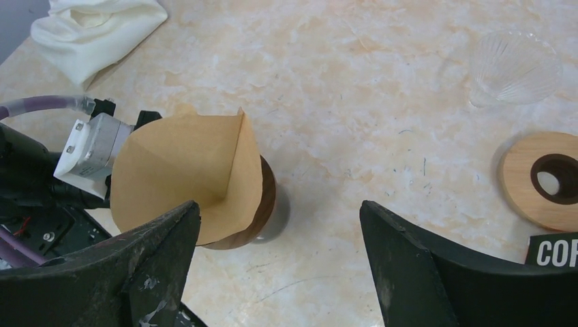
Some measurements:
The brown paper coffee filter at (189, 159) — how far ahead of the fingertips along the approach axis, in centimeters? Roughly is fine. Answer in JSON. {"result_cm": 6}
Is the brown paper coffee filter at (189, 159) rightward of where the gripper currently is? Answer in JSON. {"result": false}
